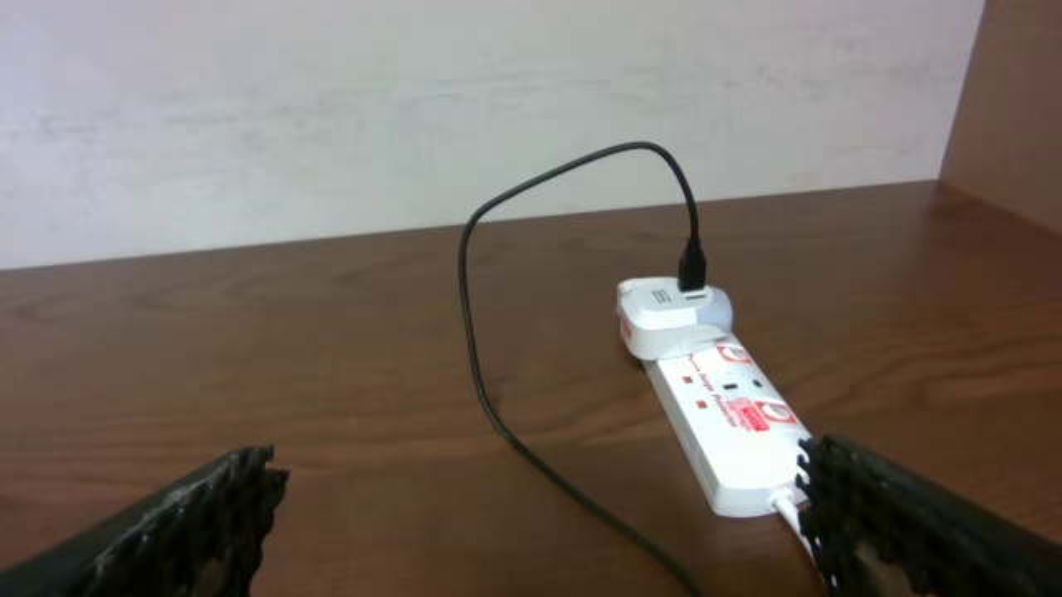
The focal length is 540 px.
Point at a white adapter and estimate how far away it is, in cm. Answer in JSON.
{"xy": [676, 322], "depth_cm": 33.7}
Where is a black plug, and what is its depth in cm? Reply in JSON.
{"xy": [691, 264], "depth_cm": 34.6}
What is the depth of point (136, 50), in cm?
50.4
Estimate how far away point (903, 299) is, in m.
0.429
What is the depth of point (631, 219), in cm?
59.0
